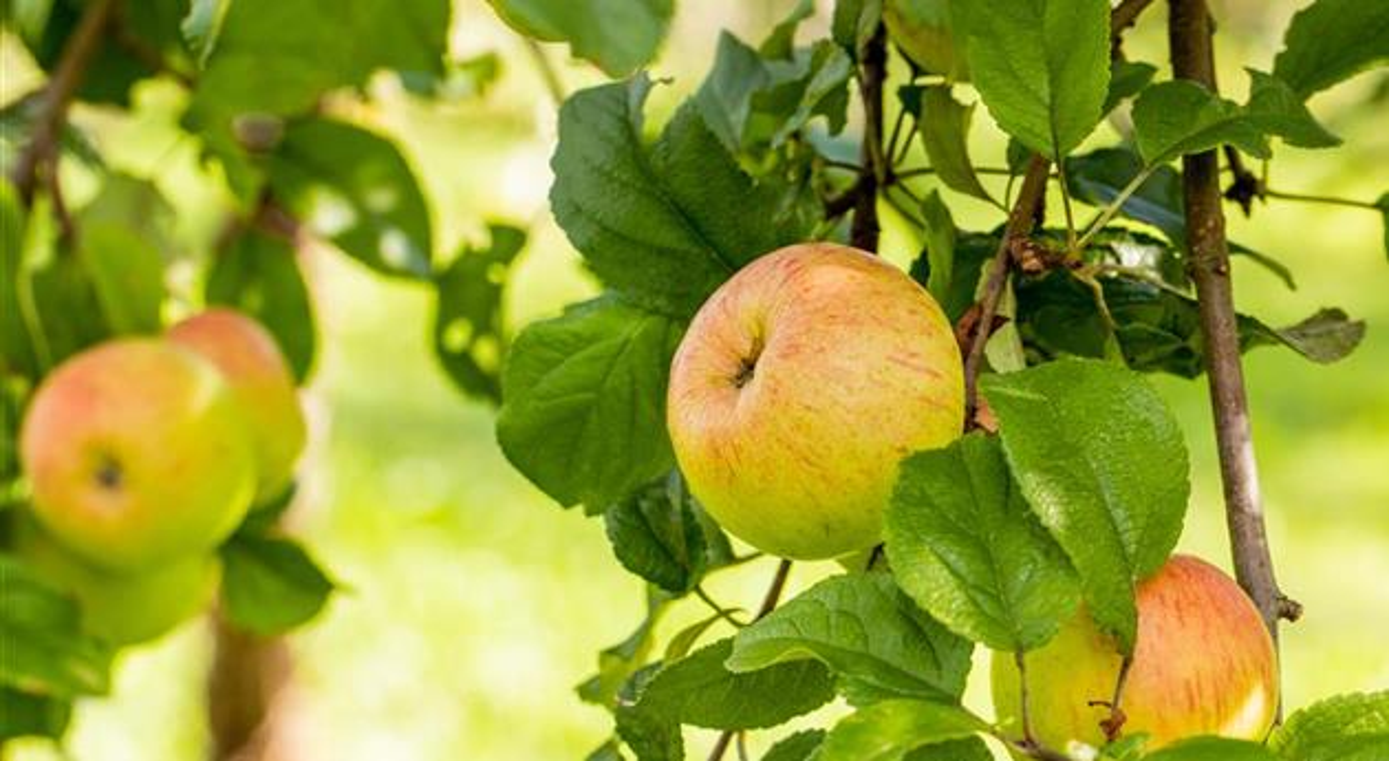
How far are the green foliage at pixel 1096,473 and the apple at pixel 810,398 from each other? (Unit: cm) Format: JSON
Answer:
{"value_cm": 7.2}
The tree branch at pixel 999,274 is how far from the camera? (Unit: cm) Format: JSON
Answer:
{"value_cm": 81.2}
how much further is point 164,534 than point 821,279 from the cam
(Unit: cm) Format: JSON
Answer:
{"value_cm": 38.6}
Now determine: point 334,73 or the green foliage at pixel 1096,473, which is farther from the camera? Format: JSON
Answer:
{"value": "point 334,73"}
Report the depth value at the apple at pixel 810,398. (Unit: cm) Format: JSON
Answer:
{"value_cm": 79.5}
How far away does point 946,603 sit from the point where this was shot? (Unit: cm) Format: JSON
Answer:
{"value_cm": 75.4}
